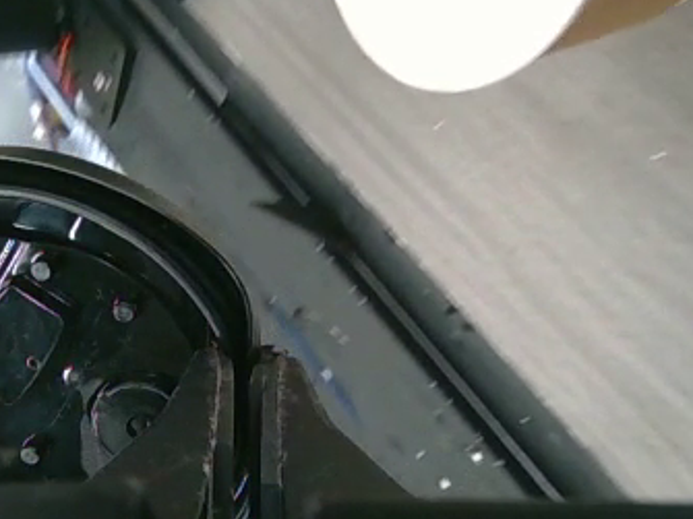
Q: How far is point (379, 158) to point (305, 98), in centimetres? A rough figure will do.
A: about 6 centimetres
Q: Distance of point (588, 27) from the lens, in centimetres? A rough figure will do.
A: about 20 centimetres
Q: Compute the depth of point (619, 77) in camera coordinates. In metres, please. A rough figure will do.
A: about 0.28 metres
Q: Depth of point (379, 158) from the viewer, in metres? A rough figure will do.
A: about 0.37 metres
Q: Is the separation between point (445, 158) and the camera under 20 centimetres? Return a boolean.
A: false
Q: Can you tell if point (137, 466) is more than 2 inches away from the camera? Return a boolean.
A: true
